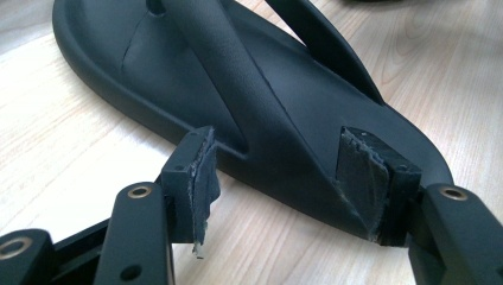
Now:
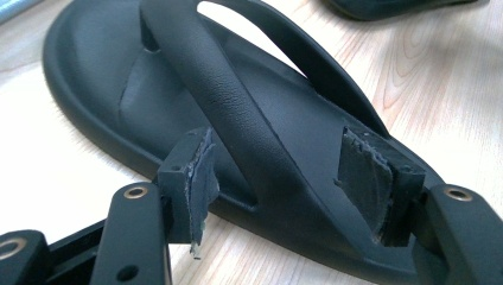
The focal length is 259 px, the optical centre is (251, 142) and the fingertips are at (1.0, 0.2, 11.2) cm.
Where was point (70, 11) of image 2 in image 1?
out of view
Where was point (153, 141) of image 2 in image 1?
[154, 93]
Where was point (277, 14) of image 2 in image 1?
out of view
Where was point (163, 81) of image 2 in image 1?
[166, 42]
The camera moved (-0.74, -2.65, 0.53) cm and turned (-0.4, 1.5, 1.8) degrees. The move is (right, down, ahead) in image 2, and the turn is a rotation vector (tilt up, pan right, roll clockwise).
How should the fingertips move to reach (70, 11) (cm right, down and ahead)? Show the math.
Same point in image 1: out of view, so can't triangulate
Depth ≈ 16.0 cm
Right of the camera ≈ -11.4 cm
Down from the camera ≈ -8.2 cm
From the fingertips = (right, down, depth) - fingertips = (-11.4, -8.2, 16.0) - (1.0, 0.2, 11.2) = (-12.4, -8.4, 4.8) cm
Between the fingers? no
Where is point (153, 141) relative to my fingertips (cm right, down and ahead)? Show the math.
Same point in image 1: (154, 93)
Lens distortion: small
Without the rotation = (154, 93) rotated by (0.4, -1.5, -1.8) degrees = (145, 94)
Shift in y = 94 - 141 = -47 px
Pixels from centre = 94 - 142 = -48 px
Depth = (focal length · move down - pixels from centre · move ahead) / shift = (259 · (-2.65) - (-48) · 0.53) / (-47) = (-686.35 - (-25.44)) / (-47) = -660.91 / (-47) = 14.1 cm
Right of the camera = (x - centre x) · depth / focal length = (153 - 251) · 14.1 / 259 = -5.3 cm
Down from the camera = (y - centre y) · depth / focal length = (141 - 142) · 14.1 / 259 = -0.1 cm
From the fingertips = (right, down, depth) - fingertips = (-5.3, -0.1, 14.1) - (1.0, 0.2, 11.2) = (-6.3, -0.3, 2.9) cm
Between the fingers? no
